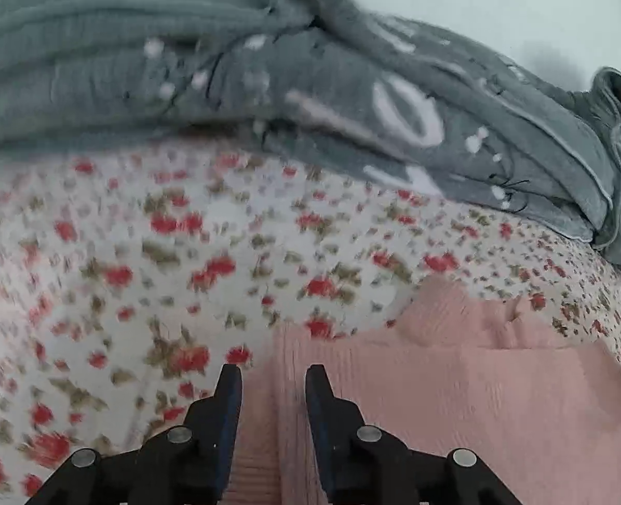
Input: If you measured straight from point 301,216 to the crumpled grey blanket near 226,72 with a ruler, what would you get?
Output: 15.6 centimeters
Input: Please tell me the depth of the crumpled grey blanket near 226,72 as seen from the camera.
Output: 26.1 centimeters
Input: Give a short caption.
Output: A gripper reaches toward pink knitted fabric on a flowered sheet.
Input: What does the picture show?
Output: A black two-fingered gripper is held over a pink ribbed fabric item lying on a floral sheet, with a bunched grey blanket behind it.
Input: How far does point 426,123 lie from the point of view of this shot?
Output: 30.8 centimeters
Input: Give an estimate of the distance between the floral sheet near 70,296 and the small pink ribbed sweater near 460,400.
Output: 24.2 centimeters
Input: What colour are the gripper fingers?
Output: Black
